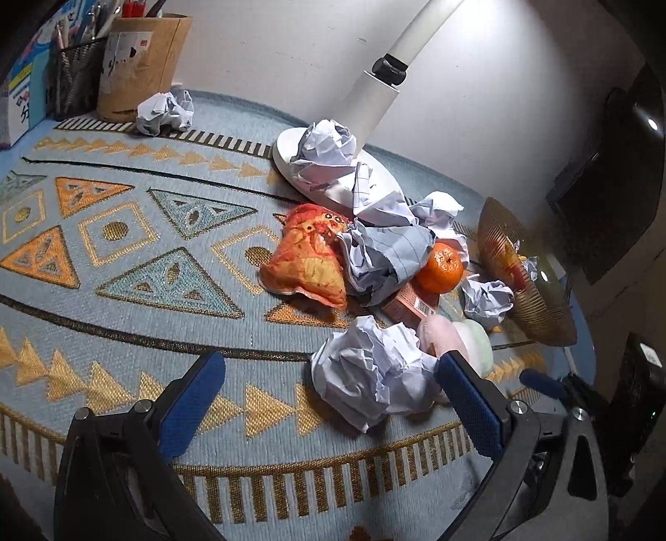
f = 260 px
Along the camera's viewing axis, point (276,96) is 0.263 meters out.
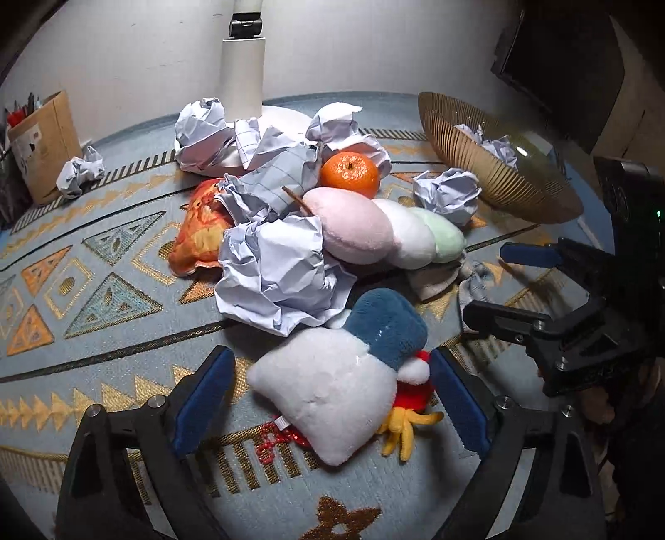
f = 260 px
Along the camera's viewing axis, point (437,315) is 0.159 meters out.
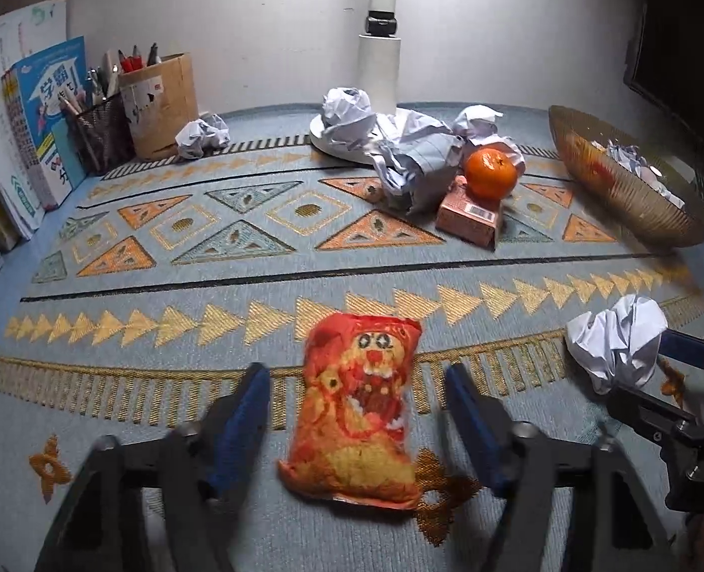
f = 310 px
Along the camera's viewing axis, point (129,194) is 0.248 meters out.
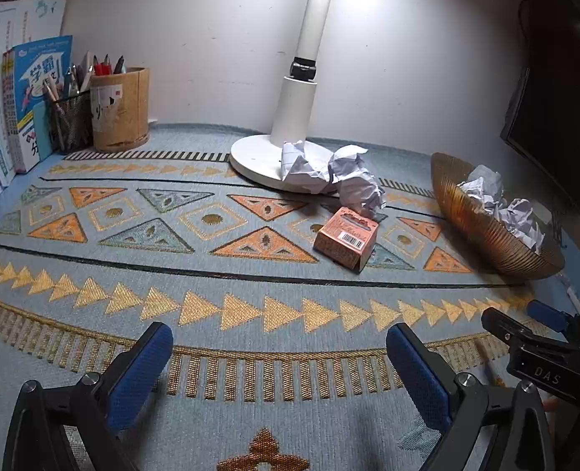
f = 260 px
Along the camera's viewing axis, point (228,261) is 0.190 meters out.
